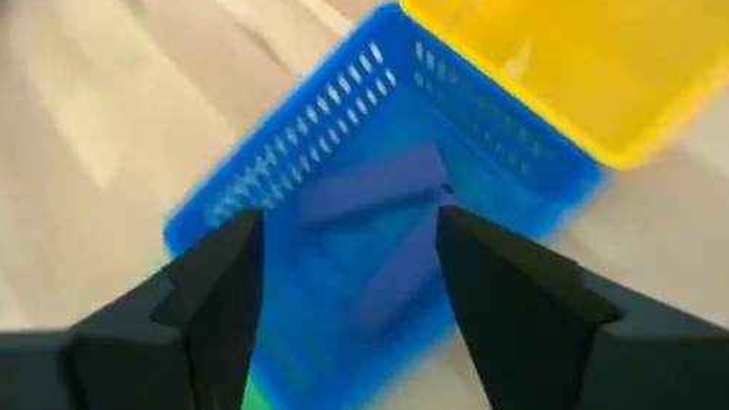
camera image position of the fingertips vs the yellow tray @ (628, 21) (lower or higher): Lower.
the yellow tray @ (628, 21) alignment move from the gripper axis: 146 millimeters right, then 34 millimeters up.
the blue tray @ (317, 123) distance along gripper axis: 132 millimeters.
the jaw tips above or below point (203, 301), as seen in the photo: Above.
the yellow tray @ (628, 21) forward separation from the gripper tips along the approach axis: 138 millimeters.
